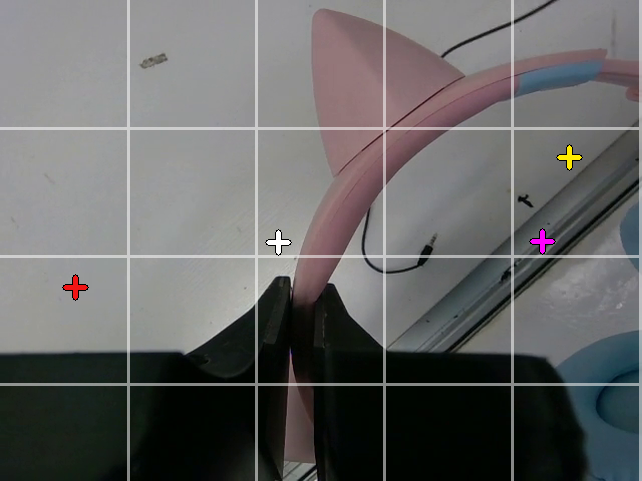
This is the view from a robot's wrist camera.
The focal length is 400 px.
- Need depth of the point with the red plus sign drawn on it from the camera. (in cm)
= 42.5
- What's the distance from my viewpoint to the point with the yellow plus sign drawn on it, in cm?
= 36.0
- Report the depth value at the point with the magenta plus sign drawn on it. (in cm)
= 36.2
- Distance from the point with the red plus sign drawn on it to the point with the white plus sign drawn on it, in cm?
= 23.1
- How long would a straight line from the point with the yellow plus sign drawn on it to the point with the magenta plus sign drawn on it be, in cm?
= 8.0
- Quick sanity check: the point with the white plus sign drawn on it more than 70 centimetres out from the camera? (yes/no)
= No
